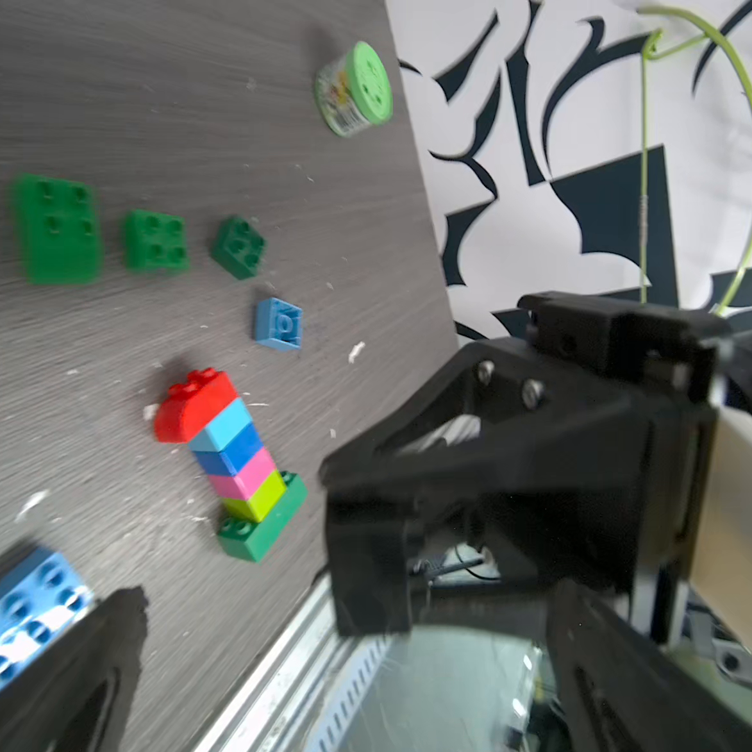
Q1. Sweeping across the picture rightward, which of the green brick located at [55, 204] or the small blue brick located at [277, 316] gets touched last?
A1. the small blue brick

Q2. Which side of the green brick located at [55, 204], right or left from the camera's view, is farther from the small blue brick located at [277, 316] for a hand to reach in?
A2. left

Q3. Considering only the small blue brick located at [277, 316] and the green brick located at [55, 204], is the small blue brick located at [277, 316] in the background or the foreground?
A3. the background

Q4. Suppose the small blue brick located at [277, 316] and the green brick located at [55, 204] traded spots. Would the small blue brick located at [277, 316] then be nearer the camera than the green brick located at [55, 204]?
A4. yes

